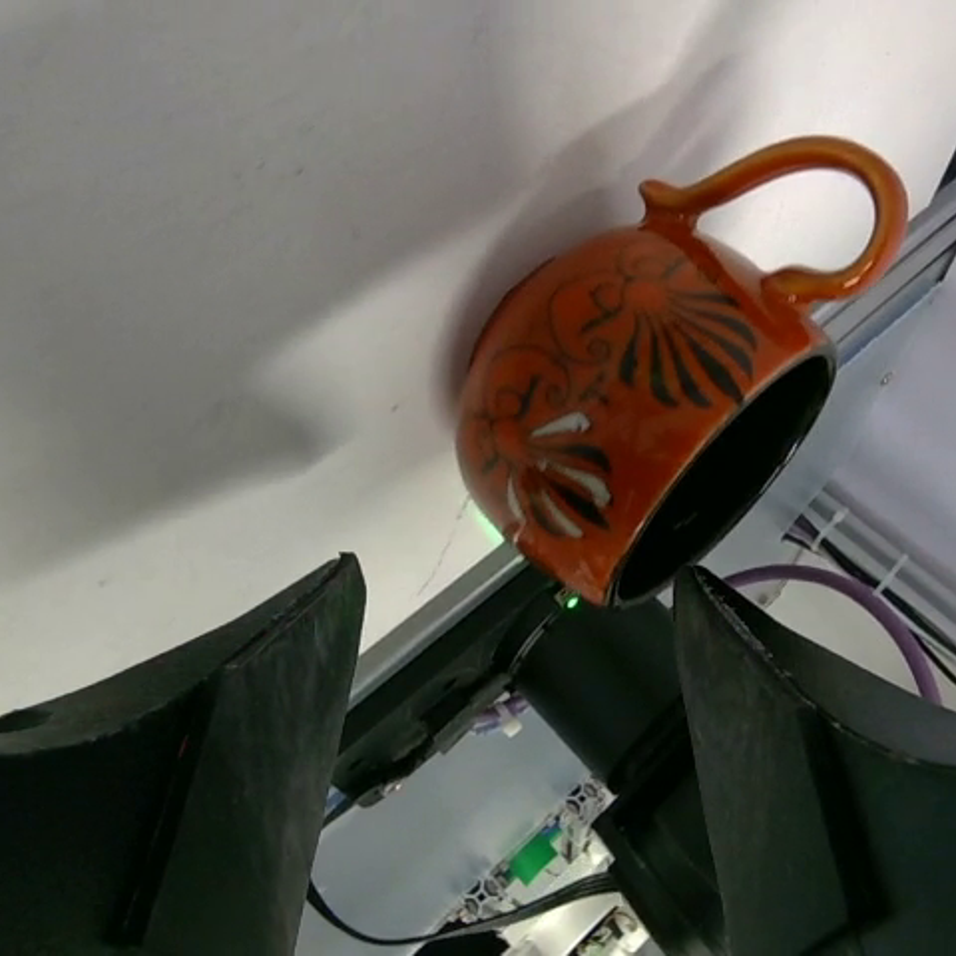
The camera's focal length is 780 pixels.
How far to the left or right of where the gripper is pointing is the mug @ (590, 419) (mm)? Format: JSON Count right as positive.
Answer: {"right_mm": 14}
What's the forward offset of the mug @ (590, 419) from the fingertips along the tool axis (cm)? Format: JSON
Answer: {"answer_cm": 2}
